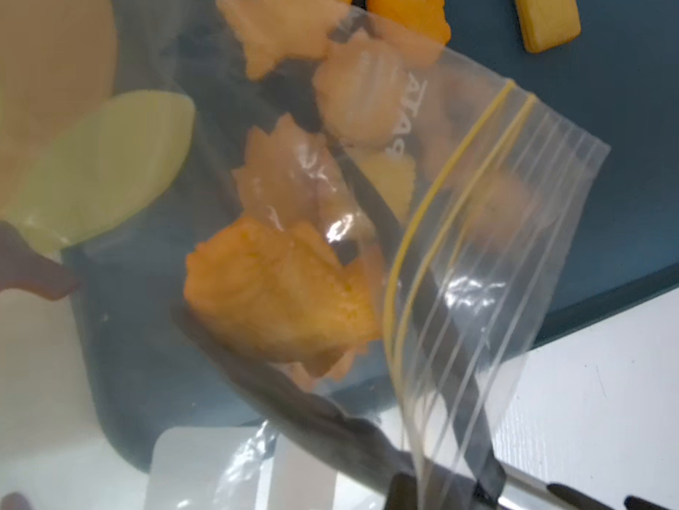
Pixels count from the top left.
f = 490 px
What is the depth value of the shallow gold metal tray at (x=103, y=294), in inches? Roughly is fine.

I can't find the shallow gold metal tray in this picture.

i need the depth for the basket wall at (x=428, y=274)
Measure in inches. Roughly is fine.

I don't see any basket wall in this image.

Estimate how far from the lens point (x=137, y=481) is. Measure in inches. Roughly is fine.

7 in

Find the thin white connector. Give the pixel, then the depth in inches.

This image doesn't seem to have a thin white connector in it.

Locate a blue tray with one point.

(x=637, y=89)

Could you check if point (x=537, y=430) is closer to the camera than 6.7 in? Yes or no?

No

